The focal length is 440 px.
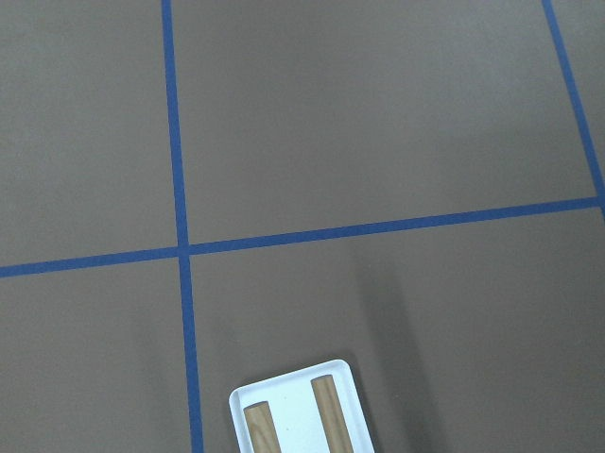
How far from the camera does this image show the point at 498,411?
1.176 ft

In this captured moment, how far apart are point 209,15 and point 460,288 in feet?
1.120

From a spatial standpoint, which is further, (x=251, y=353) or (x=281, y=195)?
(x=281, y=195)

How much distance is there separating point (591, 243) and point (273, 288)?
0.280 metres

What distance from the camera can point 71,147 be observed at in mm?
395

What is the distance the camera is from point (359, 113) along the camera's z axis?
402mm

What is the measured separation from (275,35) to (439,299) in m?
0.284

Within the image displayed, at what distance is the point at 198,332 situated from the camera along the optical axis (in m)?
0.368

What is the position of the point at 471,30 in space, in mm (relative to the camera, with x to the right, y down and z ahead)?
(160, -189, 418)

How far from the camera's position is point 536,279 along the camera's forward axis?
0.377 meters

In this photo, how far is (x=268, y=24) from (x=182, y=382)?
1.092ft

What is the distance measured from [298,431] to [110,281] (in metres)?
0.200

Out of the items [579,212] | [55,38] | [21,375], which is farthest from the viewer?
[55,38]

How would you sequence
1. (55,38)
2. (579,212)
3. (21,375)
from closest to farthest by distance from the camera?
(21,375), (579,212), (55,38)

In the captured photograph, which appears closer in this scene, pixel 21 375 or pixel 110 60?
pixel 21 375

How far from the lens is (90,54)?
0.410 metres

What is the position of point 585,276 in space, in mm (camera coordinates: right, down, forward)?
(244, 41, 378)

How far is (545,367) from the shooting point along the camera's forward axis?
36.5cm

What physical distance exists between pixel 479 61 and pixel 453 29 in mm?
40

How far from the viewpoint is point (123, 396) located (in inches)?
14.13

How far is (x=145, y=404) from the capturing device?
358mm

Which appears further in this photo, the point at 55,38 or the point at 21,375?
the point at 55,38

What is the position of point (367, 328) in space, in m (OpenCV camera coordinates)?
(0.054, 0.084, 0.369)
